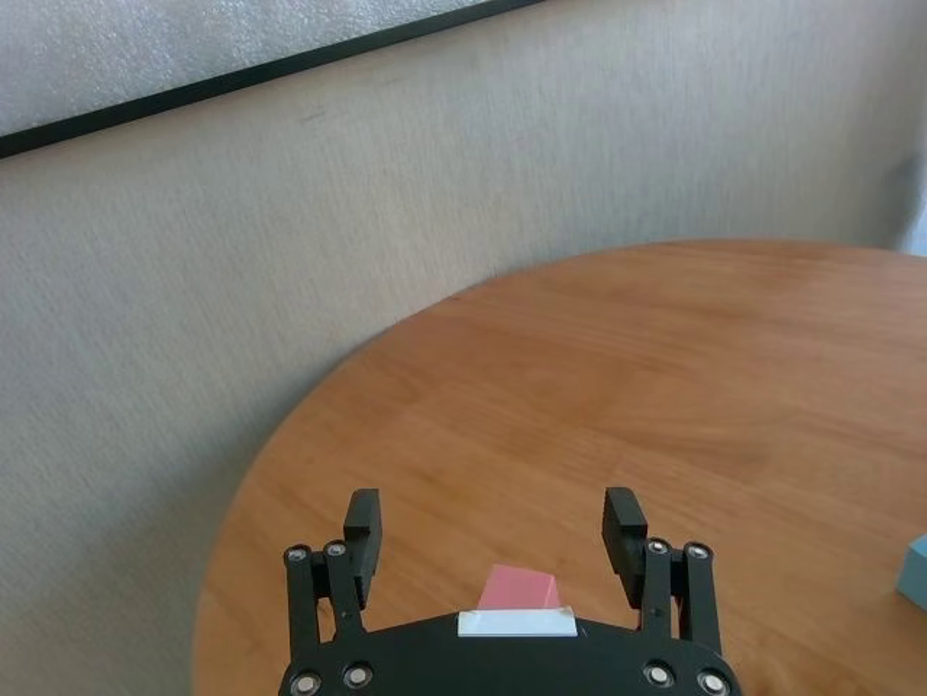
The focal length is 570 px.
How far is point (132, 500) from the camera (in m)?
0.487
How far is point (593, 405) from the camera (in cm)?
39.8
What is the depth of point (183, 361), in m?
0.469
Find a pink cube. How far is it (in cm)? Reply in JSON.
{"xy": [522, 592], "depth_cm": 25.5}
